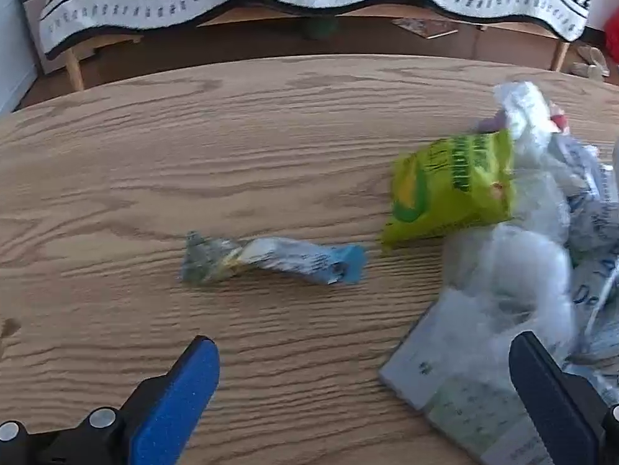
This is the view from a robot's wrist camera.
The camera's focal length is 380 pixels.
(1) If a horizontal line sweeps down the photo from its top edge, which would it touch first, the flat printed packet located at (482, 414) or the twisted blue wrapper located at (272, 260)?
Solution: the twisted blue wrapper
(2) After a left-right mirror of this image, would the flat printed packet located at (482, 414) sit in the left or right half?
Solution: left
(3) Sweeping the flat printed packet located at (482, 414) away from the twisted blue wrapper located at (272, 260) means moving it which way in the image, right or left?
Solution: right
